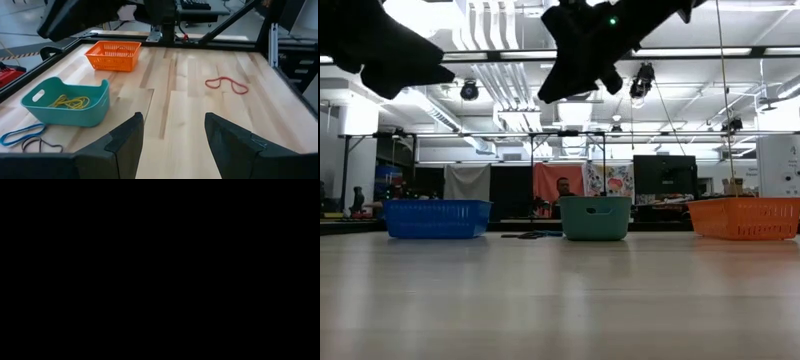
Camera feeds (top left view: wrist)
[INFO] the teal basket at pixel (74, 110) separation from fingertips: 24 cm
